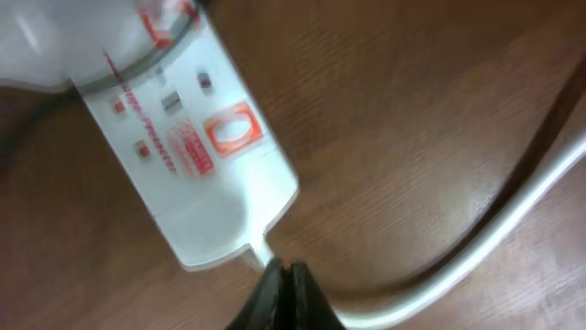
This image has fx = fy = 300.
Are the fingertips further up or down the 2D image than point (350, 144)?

The fingertips are further down in the 2D image.

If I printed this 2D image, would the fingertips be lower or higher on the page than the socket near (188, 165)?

The fingertips are lower in the 2D image.

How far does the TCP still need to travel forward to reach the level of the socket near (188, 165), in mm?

Close to 50 mm.

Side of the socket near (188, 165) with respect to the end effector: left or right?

Left.

